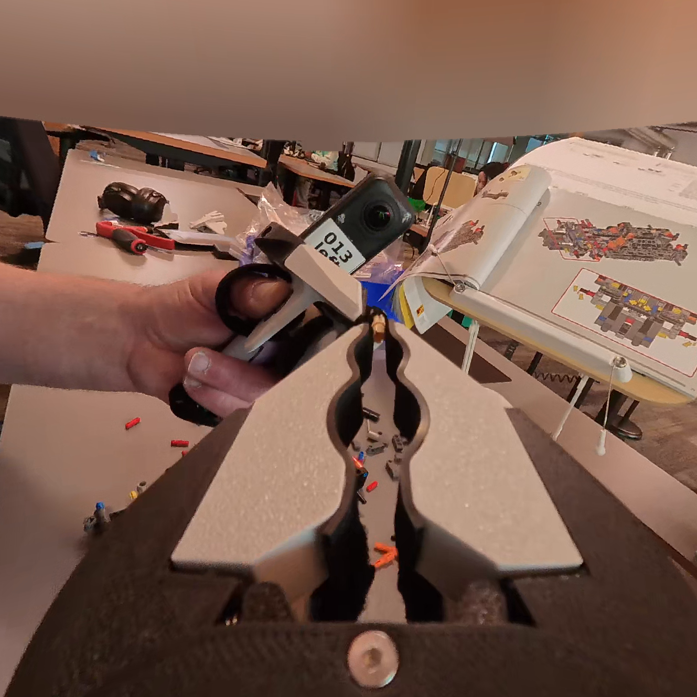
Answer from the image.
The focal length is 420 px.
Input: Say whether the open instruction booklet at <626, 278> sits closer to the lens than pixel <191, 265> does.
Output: Yep.
